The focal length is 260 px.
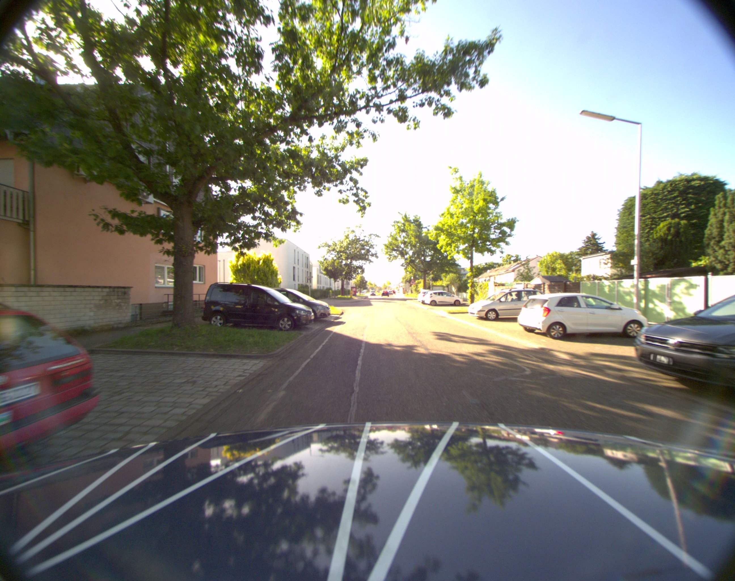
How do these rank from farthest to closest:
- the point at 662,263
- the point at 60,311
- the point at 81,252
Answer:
the point at 662,263
the point at 81,252
the point at 60,311

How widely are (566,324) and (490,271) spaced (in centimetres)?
7811

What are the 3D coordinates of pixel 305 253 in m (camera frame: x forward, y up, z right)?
(49.08, 7.59, -12.14)

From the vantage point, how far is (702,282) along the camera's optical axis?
8.78 metres

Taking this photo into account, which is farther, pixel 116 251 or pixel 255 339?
pixel 116 251

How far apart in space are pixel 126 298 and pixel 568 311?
1521cm

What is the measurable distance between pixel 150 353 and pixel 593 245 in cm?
8553

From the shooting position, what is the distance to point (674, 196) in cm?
1513

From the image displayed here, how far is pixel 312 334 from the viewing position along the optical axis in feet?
33.7

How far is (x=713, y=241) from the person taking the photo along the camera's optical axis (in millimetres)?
9034

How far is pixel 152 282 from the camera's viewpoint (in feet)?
45.6

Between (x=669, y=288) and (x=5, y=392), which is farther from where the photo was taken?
(x=669, y=288)

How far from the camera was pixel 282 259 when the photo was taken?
37.6m

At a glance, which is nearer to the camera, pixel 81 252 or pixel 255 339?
pixel 255 339

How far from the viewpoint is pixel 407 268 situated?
37.4m

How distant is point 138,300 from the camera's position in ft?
42.7

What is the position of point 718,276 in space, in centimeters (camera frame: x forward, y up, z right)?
(914, 59, 1238)

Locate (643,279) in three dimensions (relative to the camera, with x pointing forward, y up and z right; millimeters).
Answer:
(11689, 649, 12431)

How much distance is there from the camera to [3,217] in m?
8.28

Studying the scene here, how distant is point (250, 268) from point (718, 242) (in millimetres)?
24506

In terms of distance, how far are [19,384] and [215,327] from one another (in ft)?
27.7

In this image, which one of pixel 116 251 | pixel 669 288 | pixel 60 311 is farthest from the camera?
pixel 116 251

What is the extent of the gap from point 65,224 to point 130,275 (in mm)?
3268
